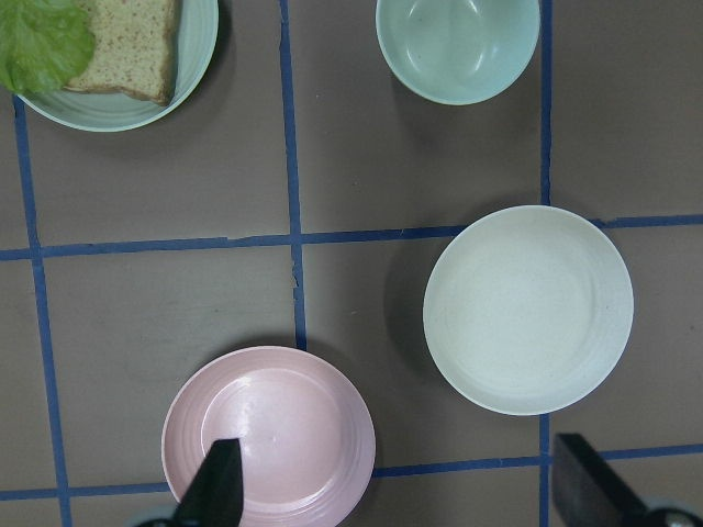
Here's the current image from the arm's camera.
Compute the depth of the pink plate near 299,417 in camera coordinates. Don't use digits.
Answer: Fifty-one centimetres
What is the lateral distance, with direction, from the gripper tips to the pink plate near 299,417? Don't use digits.
Answer: Left: seven centimetres
